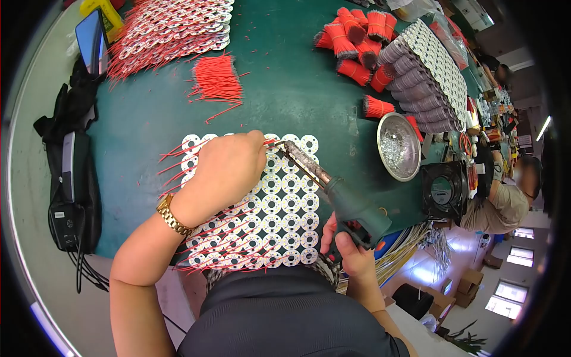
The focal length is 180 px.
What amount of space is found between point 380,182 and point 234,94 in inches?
12.12

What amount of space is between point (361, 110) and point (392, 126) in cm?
7.7

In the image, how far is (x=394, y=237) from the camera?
2.982 ft

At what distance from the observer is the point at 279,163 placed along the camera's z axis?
279mm

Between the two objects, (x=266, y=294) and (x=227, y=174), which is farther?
(x=266, y=294)

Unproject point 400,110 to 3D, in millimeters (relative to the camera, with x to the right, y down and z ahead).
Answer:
(287, -146, 337)

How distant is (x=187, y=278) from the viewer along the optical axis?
2.905 feet

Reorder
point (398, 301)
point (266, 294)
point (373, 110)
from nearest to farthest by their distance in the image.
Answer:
1. point (266, 294)
2. point (373, 110)
3. point (398, 301)

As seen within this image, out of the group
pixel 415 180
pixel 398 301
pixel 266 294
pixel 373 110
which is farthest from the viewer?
pixel 398 301

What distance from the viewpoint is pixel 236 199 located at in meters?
0.206

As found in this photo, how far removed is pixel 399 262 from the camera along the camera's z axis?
839 millimetres

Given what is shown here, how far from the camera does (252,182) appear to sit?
212 mm

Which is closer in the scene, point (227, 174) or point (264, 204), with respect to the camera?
point (227, 174)

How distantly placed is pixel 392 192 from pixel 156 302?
1.570 feet

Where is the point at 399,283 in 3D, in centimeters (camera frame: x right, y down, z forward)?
(118.3, 106.9, 121.8)

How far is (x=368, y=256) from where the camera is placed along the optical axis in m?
0.206

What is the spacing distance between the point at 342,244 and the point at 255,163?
142 millimetres

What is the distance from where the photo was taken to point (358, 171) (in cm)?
30.4

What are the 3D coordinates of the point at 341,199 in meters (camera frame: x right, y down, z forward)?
(0.071, 0.030, 0.190)

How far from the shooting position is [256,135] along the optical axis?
229 millimetres

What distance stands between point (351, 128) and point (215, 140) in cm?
23.2

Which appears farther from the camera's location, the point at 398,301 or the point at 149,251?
the point at 398,301

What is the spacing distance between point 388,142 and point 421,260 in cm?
189.9
